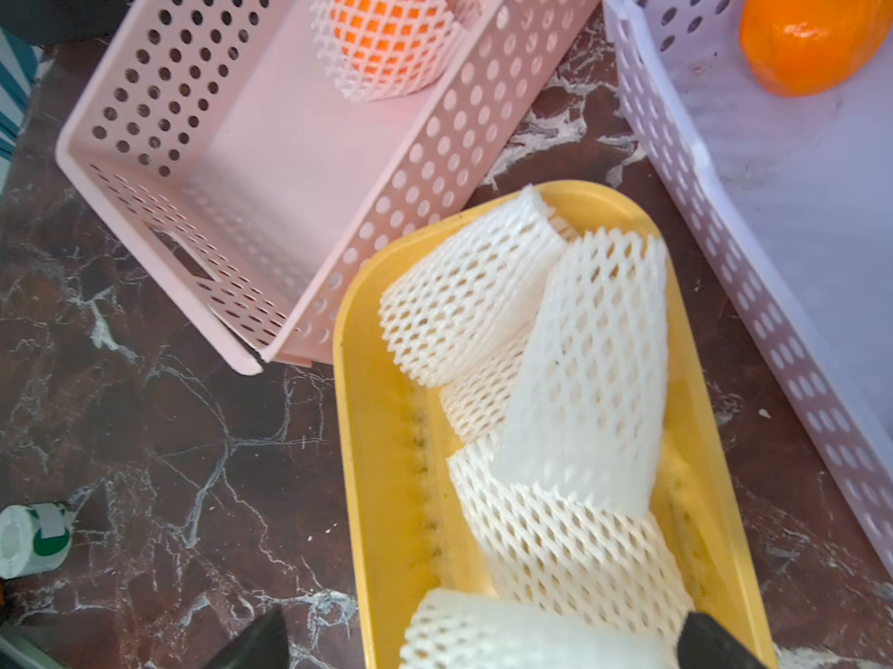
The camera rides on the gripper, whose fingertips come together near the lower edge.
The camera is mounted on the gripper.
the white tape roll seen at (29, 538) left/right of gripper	left
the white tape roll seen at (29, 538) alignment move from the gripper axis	0.36 m to the left, then 0.17 m down
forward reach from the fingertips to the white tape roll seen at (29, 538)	0.20 m
